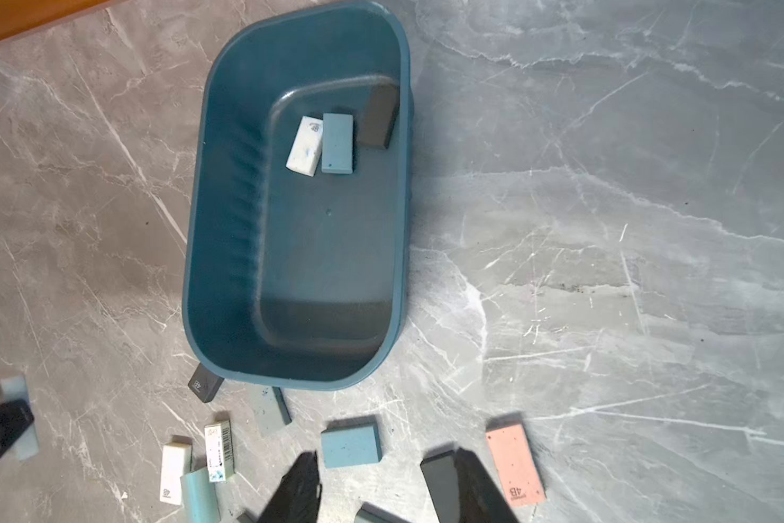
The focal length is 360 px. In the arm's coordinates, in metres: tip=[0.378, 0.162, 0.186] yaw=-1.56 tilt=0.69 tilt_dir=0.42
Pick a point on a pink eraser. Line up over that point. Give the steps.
Pink eraser: pixel (506, 440)
Where the gripper would land: (463, 383)
Gap right in the picture ≈ 0.028 m
Gap up in the picture ≈ -0.032 m
Picture right, in the arm's axes = (cos(yaw), sin(yaw)) = (cos(-1.56), sin(-1.56)) = (0.011, -1.000)
Picture up, in the arm's axes = (-sin(yaw), cos(yaw)) = (1.000, 0.011)
Move = gap right × picture right + gap up × picture up = 0.028 × (0.011, -1.000) + (-0.032) × (1.000, 0.011) = (-0.032, -0.028) m
New position = tip + move = (0.378, 0.162) + (-0.032, -0.028) = (0.346, 0.134) m
Length of the move = √((-0.032)² + (-0.028)²) = 0.043 m
Lined up to begin with (within 0.02 m)? 0.043 ≥ 0.02, so no
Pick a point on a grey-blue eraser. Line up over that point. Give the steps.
Grey-blue eraser: pixel (337, 136)
Where the gripper would land: (463, 383)
Gap right in the picture ≈ -0.095 m
Gap up in the picture ≈ 0.181 m
Picture right, in the arm's axes = (cos(yaw), sin(yaw)) = (cos(-1.56), sin(-1.56)) = (0.011, -1.000)
Picture up, in the arm's axes = (-sin(yaw), cos(yaw)) = (1.000, 0.011)
Move = gap right × picture right + gap up × picture up = -0.095 × (0.011, -1.000) + 0.181 × (1.000, 0.011) = (0.180, 0.097) m
New position = tip + move = (0.378, 0.162) + (0.180, 0.097) = (0.558, 0.259) m
Length of the move = √(0.180² + 0.097²) = 0.204 m
Lined up to begin with (within 0.02 m)? 0.204 ≥ 0.02, so no
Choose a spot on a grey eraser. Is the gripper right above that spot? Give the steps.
Grey eraser: pixel (436, 467)
Where the gripper would land: (463, 383)
Gap right in the picture ≈ -0.020 m
Gap up in the picture ≈ -0.053 m
Picture right, in the arm's axes = (cos(yaw), sin(yaw)) = (cos(-1.56), sin(-1.56)) = (0.011, -1.000)
Picture up, in the arm's axes = (-sin(yaw), cos(yaw)) = (1.000, 0.011)
Move = gap right × picture right + gap up × picture up = -0.020 × (0.011, -1.000) + (-0.053) × (1.000, 0.011) = (-0.053, 0.019) m
New position = tip + move = (0.378, 0.162) + (-0.053, 0.019) = (0.325, 0.181) m
Length of the move = √((-0.053)² + 0.019²) = 0.056 m
Lined up (within 0.02 m)? 0.056 ≥ 0.02, so no
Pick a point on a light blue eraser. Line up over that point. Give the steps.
Light blue eraser: pixel (196, 486)
Where the gripper would land: (463, 383)
Gap right in the picture ≈ -0.222 m
Gap up in the picture ≈ -0.088 m
Picture right, in the arm's axes = (cos(yaw), sin(yaw)) = (cos(-1.56), sin(-1.56)) = (0.011, -1.000)
Picture up, in the arm's axes = (-sin(yaw), cos(yaw)) = (1.000, 0.011)
Move = gap right × picture right + gap up × picture up = -0.222 × (0.011, -1.000) + (-0.088) × (1.000, 0.011) = (-0.090, 0.221) m
New position = tip + move = (0.378, 0.162) + (-0.090, 0.221) = (0.288, 0.383) m
Length of the move = √((-0.090)² + 0.221²) = 0.239 m
Lined up to begin with (within 0.02 m)? 0.239 ≥ 0.02, so no
